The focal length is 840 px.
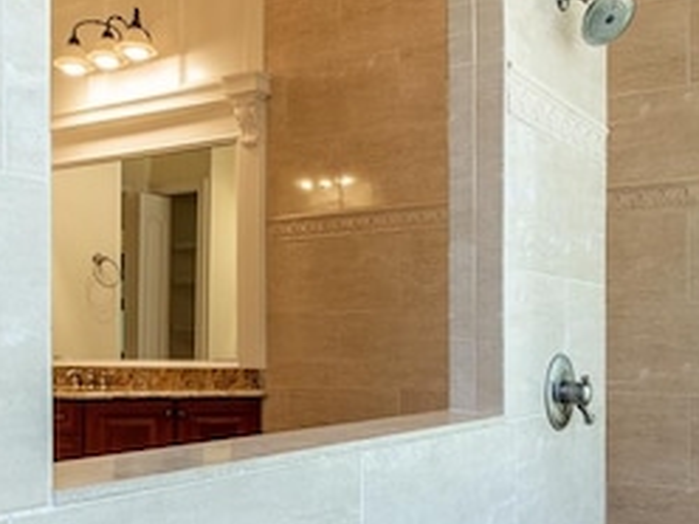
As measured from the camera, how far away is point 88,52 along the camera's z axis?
4.04m

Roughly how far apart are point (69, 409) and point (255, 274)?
942mm

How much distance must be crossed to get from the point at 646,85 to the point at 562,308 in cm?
140

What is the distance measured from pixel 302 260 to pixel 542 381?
1725 mm

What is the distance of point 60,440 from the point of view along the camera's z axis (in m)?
3.49

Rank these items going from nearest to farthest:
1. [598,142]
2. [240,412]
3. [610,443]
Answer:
[598,142]
[610,443]
[240,412]

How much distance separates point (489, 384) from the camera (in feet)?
5.53

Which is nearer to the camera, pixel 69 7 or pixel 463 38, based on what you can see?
pixel 463 38

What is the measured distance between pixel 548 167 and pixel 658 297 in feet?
3.98

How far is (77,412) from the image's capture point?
3.52 m

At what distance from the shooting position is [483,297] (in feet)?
5.63

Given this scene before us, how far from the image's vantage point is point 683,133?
9.48 feet

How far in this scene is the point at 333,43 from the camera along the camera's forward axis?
3.45 meters

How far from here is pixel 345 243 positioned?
3317 millimetres

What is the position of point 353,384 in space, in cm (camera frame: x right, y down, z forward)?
(3, 48, 323)

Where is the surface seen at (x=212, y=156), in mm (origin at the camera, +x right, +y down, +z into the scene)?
(-560, -426, 3746)

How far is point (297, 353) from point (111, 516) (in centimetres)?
252

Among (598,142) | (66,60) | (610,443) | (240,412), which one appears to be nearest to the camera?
(598,142)

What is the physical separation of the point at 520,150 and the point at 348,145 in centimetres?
162

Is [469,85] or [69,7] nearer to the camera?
[469,85]

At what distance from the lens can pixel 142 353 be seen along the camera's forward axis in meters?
3.85

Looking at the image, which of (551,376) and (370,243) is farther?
(370,243)

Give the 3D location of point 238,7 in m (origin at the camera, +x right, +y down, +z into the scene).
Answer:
(-0.43, -1.02, 3.69)
